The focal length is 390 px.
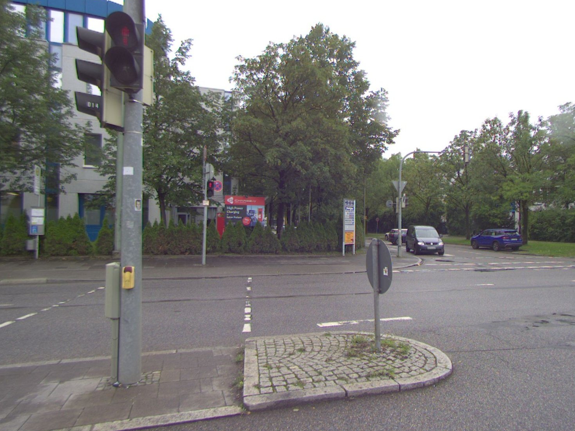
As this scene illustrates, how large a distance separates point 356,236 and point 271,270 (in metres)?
9.12

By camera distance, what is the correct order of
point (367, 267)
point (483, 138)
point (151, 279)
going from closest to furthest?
point (367, 267) < point (151, 279) < point (483, 138)

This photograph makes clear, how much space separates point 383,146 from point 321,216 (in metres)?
6.85

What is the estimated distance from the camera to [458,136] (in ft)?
130

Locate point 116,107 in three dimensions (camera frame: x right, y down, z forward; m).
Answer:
(-1.56, -0.95, 3.65)

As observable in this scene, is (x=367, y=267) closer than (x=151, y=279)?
Yes

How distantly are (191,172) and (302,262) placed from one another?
608 cm

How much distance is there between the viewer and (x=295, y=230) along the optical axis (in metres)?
18.8

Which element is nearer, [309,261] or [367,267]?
[367,267]

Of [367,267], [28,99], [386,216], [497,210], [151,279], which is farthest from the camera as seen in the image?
[386,216]

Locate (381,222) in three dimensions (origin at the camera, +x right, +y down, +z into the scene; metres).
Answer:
(18.24, 1.39, 73.95)

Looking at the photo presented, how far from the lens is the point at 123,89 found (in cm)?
361

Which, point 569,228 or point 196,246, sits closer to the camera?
point 196,246

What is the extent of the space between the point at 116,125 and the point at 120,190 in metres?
0.57

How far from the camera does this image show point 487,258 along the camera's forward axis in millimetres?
18752

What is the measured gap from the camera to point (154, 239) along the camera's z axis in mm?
16962

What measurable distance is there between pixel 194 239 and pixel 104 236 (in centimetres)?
358

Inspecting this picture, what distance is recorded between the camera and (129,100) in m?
3.68

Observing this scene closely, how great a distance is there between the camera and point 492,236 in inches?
1147

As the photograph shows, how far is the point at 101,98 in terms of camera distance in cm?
358

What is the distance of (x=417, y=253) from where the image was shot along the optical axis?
73.8 ft

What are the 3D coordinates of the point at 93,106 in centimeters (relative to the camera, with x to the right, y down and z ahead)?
(-172, -93, 355)

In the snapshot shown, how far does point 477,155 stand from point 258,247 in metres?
21.9
